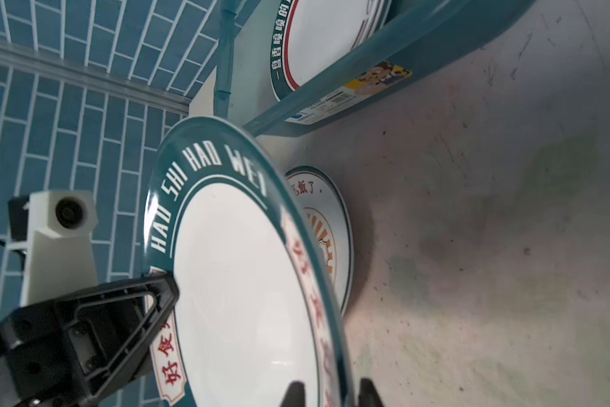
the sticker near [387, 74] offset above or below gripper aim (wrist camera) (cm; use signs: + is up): +6.1
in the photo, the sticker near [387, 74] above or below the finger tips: above
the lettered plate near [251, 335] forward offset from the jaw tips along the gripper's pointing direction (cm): 5.5
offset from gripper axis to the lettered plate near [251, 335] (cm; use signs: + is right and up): (-3.5, -3.8)
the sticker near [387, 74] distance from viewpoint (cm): 23.4
